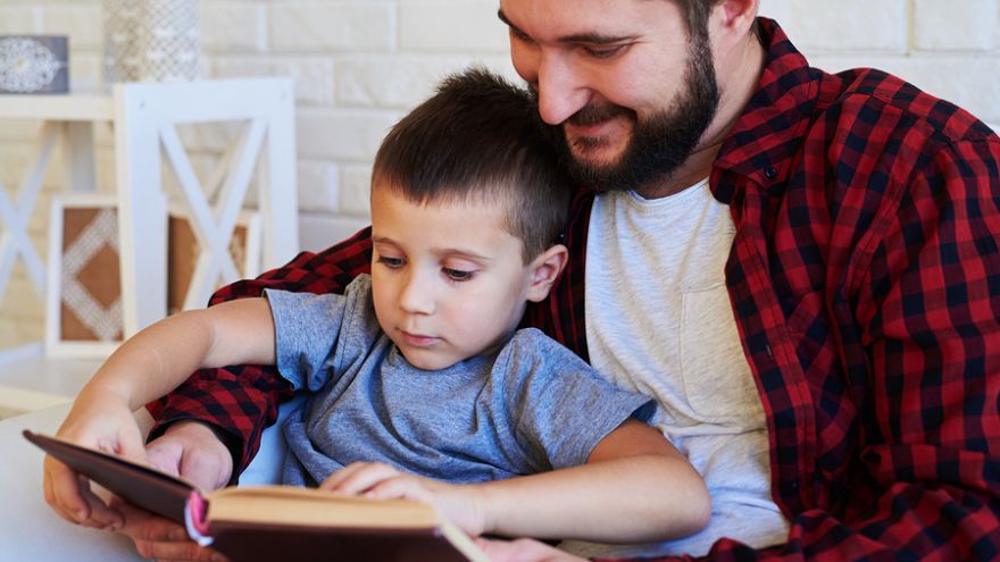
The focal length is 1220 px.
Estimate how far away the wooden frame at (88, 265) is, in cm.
238.7
